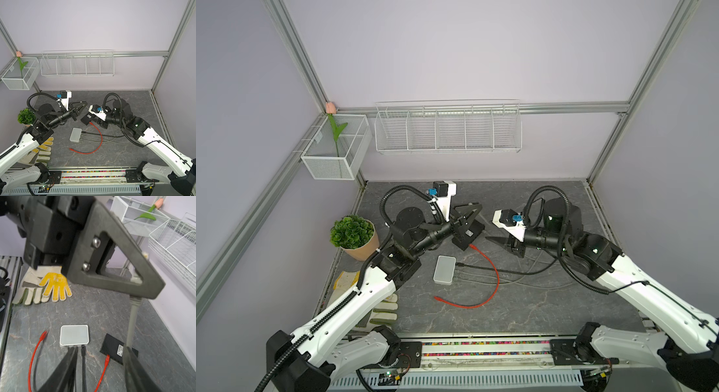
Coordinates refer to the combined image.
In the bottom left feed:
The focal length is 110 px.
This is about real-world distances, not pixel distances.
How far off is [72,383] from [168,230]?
72.5cm

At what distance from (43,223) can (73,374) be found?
0.102m

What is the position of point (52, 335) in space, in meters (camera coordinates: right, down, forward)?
(-0.168, 0.144, 0.421)

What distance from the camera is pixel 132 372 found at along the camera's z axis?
72 mm

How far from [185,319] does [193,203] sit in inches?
19.60

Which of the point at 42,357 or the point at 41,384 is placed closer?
the point at 41,384

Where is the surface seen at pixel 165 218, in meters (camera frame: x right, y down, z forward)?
(0.353, -0.370, 0.559)

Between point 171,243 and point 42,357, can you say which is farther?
point 171,243

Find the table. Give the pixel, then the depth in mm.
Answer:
(93, 311), 534 mm

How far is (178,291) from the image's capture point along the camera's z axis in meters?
0.563

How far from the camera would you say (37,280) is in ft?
1.799

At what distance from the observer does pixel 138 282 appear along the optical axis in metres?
0.092

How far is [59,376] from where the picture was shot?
2.56 inches

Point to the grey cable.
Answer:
(132, 321)

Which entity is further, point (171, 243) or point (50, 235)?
point (171, 243)

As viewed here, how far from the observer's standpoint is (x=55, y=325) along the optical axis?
447mm

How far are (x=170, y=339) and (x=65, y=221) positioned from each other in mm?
664

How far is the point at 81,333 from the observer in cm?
43.1

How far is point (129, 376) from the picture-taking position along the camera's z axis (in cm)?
7.9
